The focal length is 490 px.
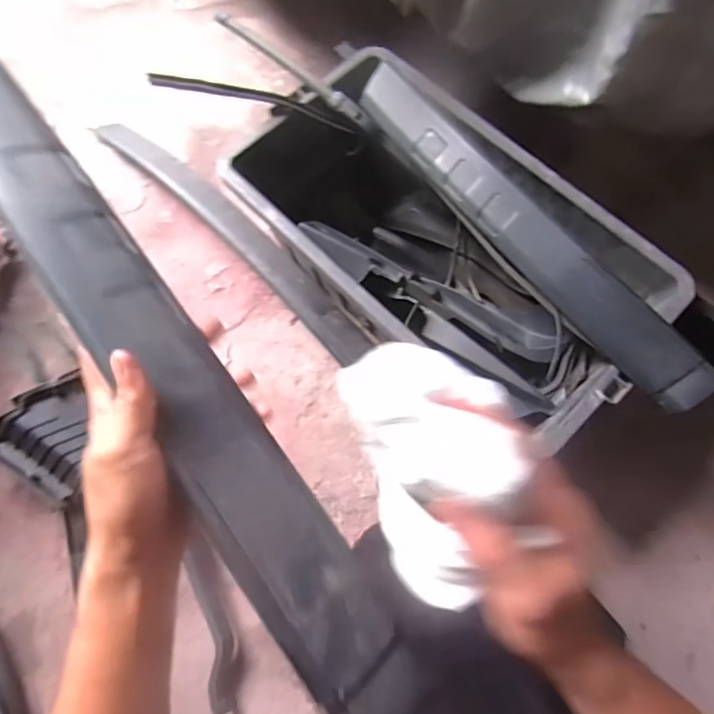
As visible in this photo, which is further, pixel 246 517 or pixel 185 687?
pixel 185 687

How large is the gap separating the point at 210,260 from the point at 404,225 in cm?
35.4

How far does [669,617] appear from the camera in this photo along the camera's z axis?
2.210 feet

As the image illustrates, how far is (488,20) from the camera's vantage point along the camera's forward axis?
24.96 inches

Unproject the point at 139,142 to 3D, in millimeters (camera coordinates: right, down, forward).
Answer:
(-414, -413, 965)

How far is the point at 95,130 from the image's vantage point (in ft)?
3.141

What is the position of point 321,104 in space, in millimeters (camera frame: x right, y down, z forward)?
(-49, -358, 697)

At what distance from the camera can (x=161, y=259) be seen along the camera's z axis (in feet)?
3.006

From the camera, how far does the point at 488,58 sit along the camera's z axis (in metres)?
0.673

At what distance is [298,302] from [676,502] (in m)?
0.665

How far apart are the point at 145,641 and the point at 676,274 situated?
65.1 centimetres

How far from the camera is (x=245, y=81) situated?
3.397 ft

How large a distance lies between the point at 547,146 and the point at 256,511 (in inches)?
38.76

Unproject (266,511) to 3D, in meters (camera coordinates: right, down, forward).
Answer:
(-0.059, 0.102, 0.325)

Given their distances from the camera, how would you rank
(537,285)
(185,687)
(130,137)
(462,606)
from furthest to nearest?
(130,137) → (185,687) → (537,285) → (462,606)

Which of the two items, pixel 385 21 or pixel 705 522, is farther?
pixel 385 21

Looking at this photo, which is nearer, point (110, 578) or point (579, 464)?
point (110, 578)

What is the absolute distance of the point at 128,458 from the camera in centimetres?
30.3

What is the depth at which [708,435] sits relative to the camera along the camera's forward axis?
27.75 inches

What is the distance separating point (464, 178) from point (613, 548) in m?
0.572

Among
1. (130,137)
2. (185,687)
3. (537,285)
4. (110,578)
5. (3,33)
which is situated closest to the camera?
(110,578)

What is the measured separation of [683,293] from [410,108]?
0.434 m

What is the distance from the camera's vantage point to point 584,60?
0.570 metres
